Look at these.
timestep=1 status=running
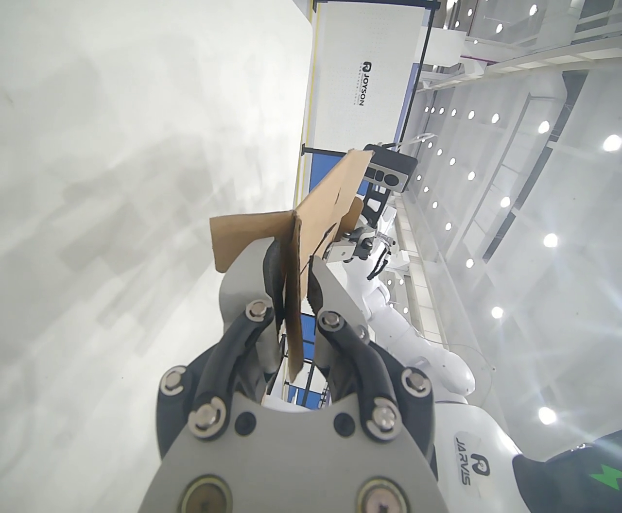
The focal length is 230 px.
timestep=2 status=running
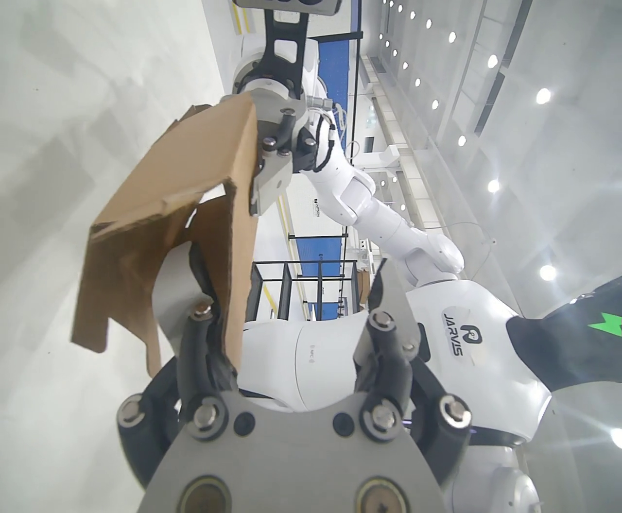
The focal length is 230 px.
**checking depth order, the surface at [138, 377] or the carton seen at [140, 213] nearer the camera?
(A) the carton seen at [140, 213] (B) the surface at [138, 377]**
(A)

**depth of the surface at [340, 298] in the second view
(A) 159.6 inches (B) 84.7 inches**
(A)

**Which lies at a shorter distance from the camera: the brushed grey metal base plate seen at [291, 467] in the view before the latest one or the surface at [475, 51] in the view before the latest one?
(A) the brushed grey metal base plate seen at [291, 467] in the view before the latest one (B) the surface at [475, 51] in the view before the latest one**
(A)

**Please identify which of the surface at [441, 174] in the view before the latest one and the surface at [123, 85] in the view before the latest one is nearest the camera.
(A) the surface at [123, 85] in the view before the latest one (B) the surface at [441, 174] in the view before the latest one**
(A)

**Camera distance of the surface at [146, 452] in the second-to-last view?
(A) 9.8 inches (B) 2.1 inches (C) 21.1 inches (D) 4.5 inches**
(A)

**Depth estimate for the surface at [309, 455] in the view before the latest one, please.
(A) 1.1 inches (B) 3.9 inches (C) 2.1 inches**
(C)

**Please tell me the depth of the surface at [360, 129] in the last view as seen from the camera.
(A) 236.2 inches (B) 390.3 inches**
(A)

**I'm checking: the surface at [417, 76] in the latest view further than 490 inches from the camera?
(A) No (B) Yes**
(A)

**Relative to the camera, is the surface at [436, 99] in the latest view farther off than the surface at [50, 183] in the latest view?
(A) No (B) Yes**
(B)

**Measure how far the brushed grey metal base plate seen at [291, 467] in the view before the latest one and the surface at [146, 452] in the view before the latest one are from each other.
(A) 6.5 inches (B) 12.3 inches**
(B)

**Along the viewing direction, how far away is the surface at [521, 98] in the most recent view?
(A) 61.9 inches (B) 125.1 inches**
(B)

